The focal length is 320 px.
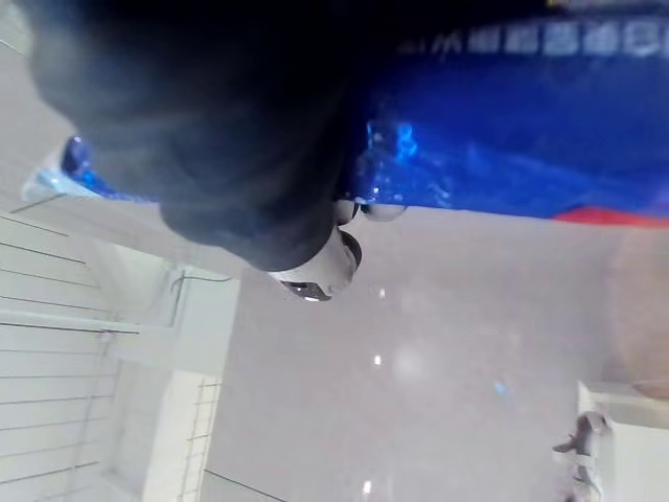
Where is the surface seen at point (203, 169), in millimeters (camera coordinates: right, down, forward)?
(-22, -16, 56)

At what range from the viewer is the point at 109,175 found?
0.06m

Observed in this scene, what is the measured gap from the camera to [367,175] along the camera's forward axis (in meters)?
0.08

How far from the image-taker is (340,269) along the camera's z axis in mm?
104

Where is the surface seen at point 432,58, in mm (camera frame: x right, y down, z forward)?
(22, -41, 63)

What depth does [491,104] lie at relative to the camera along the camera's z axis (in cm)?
6.4

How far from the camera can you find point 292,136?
60mm

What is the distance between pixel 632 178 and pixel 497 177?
2.6cm

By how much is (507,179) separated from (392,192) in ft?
0.09

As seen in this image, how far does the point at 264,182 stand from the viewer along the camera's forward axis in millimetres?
64

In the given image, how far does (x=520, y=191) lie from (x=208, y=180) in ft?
0.23

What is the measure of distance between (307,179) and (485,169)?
4.2 centimetres

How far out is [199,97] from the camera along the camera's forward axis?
1.93 inches

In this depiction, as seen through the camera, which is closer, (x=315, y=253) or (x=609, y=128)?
(x=609, y=128)

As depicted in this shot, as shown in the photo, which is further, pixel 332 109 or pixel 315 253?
pixel 315 253

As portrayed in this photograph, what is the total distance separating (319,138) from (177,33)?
32 millimetres

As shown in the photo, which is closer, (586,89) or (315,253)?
(586,89)

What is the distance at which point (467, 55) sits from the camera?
6.1cm

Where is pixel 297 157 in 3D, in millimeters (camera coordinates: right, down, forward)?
(-6, -21, 65)

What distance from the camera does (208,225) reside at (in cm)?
6.7
